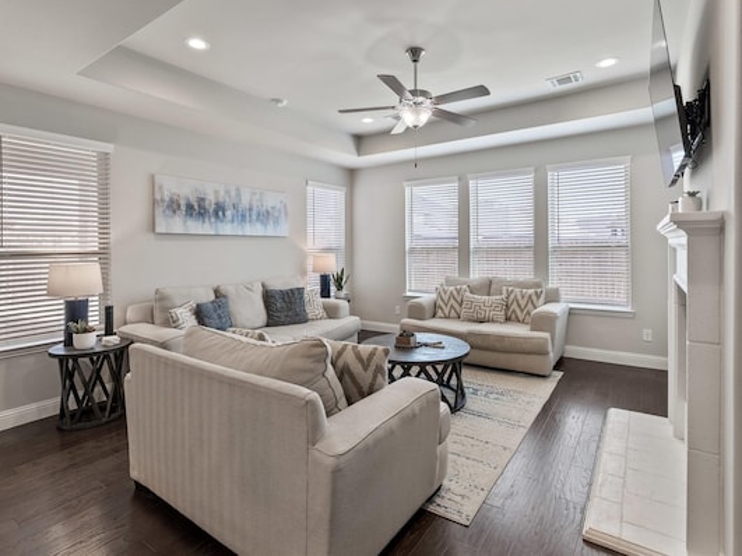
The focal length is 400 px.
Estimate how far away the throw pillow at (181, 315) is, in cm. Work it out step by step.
Endpoints: (168, 315), (196, 315)
Physical span ~ 24.7 cm
Span in the image = 196 - 168 = 28 px
Depth = focal length * physical span / span in the image = 400 * 24.7 / 28 = 352.9 cm
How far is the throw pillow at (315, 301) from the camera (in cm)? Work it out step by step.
Endpoints: (310, 286), (317, 319)
Physical span ~ 40.6 cm
Span in the image = sqrt((317 - 310)**2 + (319 - 286)**2) = 34 px
Depth = focal length * physical span / span in the image = 400 * 40.6 / 34 = 477.6 cm
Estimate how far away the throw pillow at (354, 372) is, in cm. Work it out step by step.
Endpoints: (349, 341), (349, 405)
Physical span ~ 29.8 cm
Span in the image = 405 - 341 = 64 px
Depth = focal length * physical span / span in the image = 400 * 29.8 / 64 = 186.2 cm
